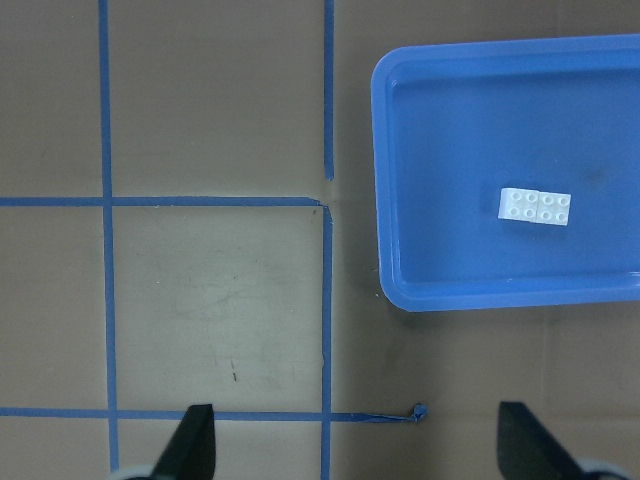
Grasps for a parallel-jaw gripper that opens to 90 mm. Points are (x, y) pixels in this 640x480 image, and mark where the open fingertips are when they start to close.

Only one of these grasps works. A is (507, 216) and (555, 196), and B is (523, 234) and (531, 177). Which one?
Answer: B

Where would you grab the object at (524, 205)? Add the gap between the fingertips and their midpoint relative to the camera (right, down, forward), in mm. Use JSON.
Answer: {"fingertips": [[527, 231], [535, 181]], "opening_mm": 54, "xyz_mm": [220, -35, 492]}

